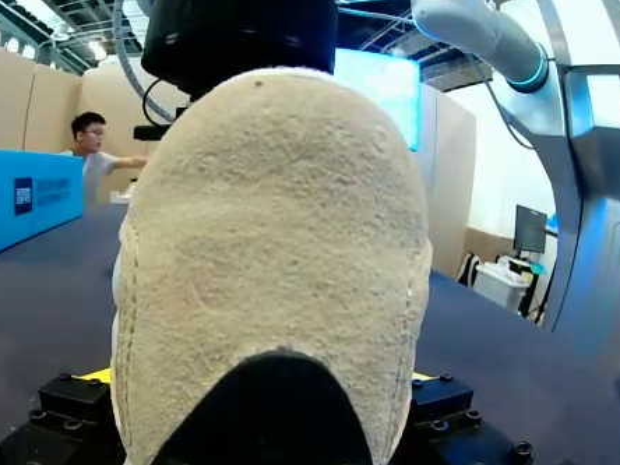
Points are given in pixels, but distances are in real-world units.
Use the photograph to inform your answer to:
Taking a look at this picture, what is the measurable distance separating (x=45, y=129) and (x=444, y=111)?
11.867 ft

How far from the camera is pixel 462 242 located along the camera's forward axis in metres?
2.83

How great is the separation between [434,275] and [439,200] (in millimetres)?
2380

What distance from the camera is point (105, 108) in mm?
1942

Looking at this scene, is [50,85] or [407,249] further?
[50,85]

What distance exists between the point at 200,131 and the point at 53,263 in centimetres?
32.9

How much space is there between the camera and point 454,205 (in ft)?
8.73

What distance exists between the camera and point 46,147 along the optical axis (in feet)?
5.68

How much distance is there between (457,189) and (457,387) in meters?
2.98

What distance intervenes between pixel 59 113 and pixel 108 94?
1.691 ft

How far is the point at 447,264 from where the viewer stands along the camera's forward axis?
2.76 metres

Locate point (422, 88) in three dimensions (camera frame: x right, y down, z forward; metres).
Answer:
(1.044, -1.267, 2.280)

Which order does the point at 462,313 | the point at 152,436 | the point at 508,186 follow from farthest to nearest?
1. the point at 508,186
2. the point at 462,313
3. the point at 152,436

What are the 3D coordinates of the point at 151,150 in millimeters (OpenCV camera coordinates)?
(-1230, -681, 2041)

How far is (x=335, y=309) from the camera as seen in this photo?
53 millimetres

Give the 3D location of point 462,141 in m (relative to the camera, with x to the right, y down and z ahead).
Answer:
(1.581, -0.918, 2.619)

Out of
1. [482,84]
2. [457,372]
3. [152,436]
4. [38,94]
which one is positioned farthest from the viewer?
[482,84]

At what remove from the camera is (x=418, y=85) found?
1.79 metres

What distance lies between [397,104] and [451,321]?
187.2 cm

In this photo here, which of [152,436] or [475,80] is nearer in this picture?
[152,436]

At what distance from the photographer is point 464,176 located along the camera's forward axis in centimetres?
268.8

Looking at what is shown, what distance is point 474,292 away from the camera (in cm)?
35.2

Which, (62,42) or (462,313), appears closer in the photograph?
(462,313)
